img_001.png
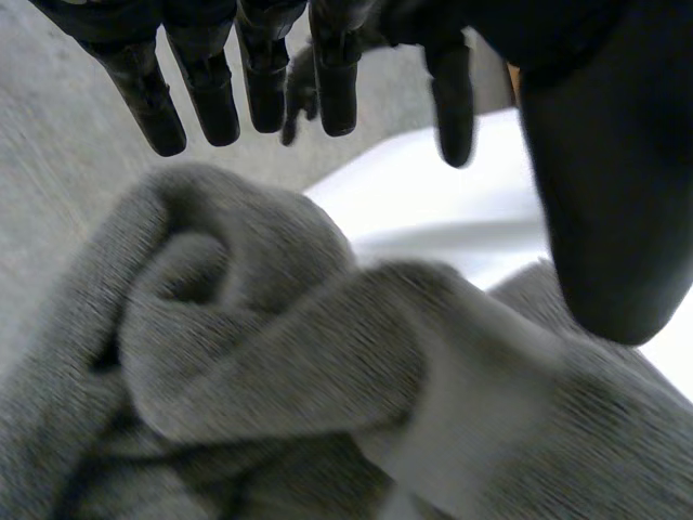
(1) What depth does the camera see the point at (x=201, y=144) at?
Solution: Around 28.8 inches.
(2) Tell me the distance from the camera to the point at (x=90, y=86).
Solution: Around 24.4 inches.
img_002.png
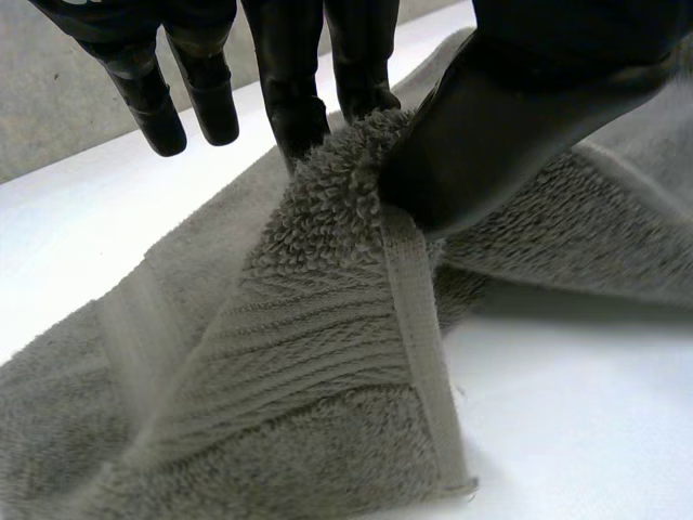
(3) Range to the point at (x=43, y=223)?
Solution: Around 18.2 inches.
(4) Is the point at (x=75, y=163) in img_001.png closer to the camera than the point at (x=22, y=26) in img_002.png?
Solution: No.
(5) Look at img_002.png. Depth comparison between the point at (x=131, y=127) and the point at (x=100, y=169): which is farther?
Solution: The point at (x=131, y=127).
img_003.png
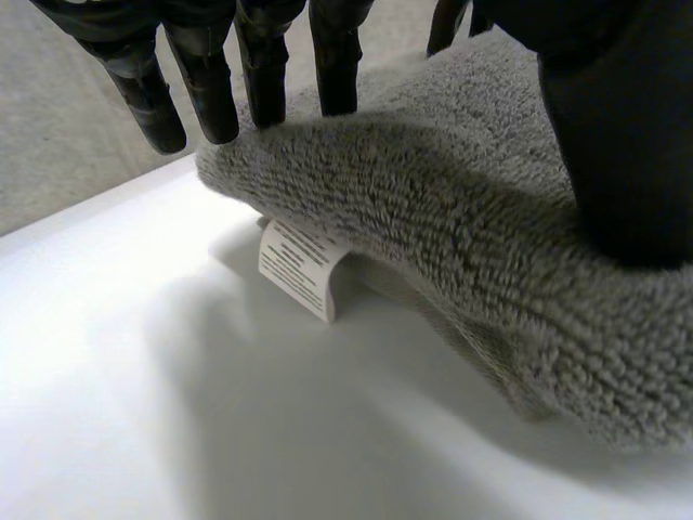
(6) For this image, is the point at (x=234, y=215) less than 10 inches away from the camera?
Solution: No.
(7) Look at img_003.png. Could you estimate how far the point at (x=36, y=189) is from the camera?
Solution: Around 21.5 inches.
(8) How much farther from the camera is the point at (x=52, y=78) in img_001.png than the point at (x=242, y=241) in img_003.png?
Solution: 5.9 inches.
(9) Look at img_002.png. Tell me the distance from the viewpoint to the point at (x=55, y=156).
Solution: Around 23.9 inches.
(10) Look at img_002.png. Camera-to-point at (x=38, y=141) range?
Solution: Around 23.3 inches.
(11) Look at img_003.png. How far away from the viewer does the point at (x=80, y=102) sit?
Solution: Around 21.8 inches.
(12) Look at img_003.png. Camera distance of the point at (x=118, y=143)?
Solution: Around 23.2 inches.
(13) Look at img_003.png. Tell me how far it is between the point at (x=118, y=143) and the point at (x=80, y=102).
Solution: Around 2.6 inches.
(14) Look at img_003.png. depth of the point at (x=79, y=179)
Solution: Around 22.5 inches.
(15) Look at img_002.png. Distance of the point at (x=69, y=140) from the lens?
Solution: Around 24.0 inches.
